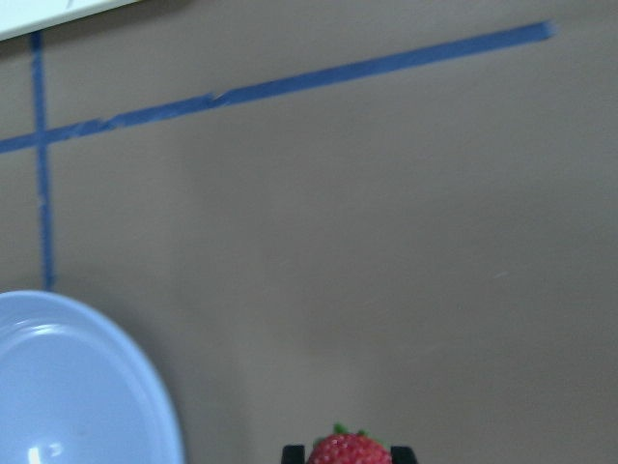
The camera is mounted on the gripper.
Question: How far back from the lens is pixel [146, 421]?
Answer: 26.1 cm, roughly.

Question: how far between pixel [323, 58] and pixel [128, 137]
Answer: Roughly 13.6 cm.

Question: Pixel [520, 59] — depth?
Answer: Somewhere near 23.4 cm.

